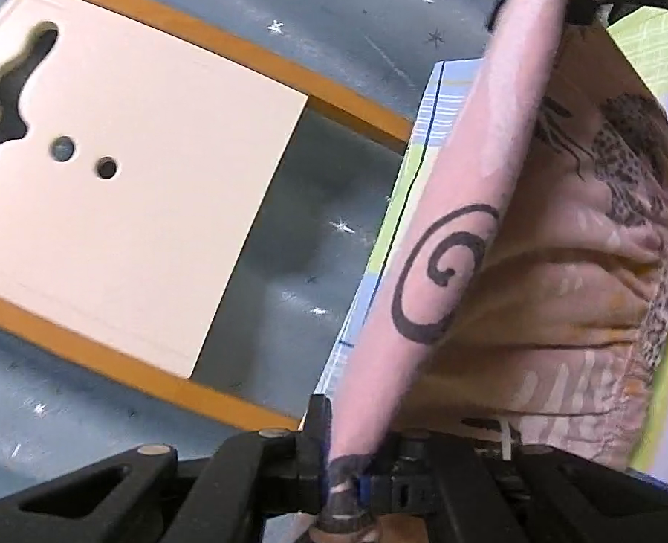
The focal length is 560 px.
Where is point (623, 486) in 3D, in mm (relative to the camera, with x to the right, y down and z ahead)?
(45, 33, 74)

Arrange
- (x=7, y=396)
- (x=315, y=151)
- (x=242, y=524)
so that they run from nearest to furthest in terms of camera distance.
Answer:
1. (x=242, y=524)
2. (x=7, y=396)
3. (x=315, y=151)

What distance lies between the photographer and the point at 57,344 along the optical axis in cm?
45.2

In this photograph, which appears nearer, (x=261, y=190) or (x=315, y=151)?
(x=261, y=190)

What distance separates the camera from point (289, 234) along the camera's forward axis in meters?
0.629

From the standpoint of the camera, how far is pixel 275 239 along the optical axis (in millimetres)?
616

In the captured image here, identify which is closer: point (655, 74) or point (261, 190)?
point (655, 74)

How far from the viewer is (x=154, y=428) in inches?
19.61

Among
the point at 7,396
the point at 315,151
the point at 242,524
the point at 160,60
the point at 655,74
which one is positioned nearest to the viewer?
the point at 242,524

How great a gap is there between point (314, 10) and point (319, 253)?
323 mm

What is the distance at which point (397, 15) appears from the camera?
69.4 centimetres

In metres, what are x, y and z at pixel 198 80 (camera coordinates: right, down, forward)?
(-0.134, -0.188, 0.520)

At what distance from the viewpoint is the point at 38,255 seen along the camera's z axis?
46.1cm

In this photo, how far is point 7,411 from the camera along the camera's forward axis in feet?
1.417

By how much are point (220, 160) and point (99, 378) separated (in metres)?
0.237

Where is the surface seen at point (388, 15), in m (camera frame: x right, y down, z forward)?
(0.072, -0.343, 0.694)

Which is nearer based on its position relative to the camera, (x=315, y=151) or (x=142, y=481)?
(x=142, y=481)

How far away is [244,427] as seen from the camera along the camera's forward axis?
1.593ft

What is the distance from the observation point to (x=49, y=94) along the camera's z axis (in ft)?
1.558

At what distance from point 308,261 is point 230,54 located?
0.801 ft

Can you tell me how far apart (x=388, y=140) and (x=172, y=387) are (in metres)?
0.336

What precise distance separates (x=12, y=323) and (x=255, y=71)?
33.7cm

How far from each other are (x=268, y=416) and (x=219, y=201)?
20.5cm
